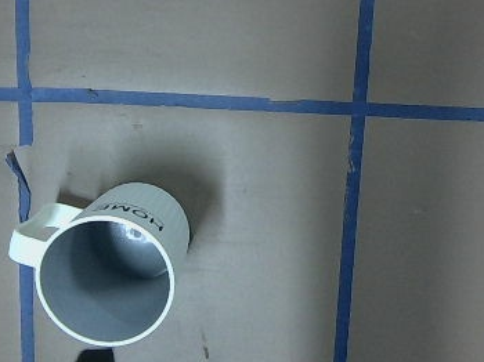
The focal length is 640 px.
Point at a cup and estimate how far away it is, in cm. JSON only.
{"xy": [107, 257], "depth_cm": 47.8}
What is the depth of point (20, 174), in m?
0.474
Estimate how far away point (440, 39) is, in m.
0.449
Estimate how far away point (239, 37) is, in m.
0.453
